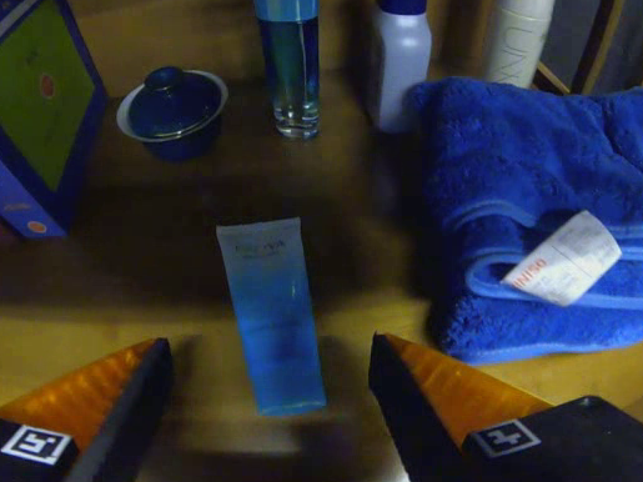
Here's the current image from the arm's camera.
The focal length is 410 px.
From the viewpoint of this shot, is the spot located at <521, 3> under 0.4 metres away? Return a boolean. true
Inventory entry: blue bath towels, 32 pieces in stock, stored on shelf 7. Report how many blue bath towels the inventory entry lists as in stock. The entry lists 32 pieces in stock.
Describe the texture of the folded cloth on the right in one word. Fluffy
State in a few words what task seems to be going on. Apparently reaching to pick up a tube
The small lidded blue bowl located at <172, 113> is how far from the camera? That's 0.229 metres.
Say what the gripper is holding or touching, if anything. Nothing; its jaws are open
